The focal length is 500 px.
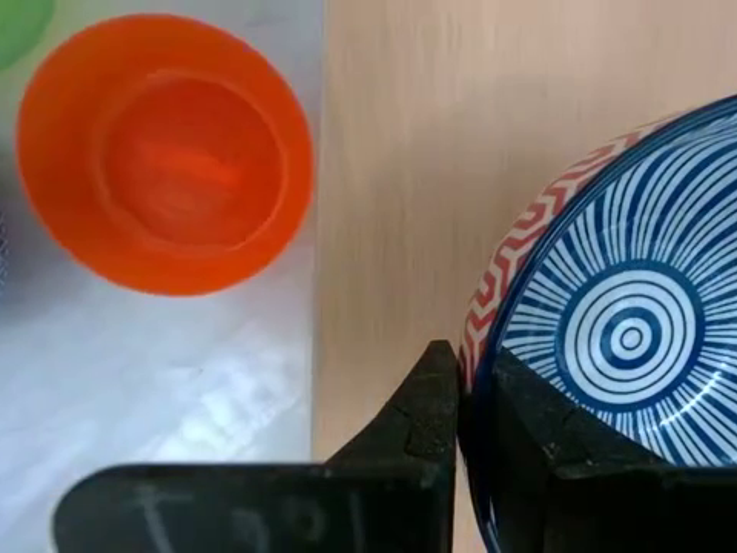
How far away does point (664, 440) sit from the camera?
0.446 feet

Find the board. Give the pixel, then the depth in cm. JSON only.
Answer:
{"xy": [415, 171], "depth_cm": 28.2}

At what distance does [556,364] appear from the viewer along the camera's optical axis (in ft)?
0.431

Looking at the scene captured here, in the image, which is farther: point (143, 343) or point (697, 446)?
point (143, 343)

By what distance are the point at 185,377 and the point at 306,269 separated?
0.089 metres

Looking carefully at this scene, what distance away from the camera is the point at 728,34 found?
285mm

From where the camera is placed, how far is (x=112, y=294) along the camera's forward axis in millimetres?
272

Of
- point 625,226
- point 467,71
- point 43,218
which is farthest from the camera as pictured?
point 467,71

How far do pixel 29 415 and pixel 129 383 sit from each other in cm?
5.1

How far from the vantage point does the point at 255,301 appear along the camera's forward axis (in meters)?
0.282

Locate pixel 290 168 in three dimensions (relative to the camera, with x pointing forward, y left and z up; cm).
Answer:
(26.7, 4.0, 5.7)

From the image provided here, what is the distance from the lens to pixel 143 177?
0.261 meters

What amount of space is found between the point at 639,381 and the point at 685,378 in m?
0.014

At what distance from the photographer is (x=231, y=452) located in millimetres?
295

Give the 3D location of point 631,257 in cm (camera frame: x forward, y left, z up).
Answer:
(12.5, -6.9, 0.5)

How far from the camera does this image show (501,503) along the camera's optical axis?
0.077 meters

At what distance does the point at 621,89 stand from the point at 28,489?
15.82 inches

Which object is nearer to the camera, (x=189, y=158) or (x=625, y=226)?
(x=625, y=226)
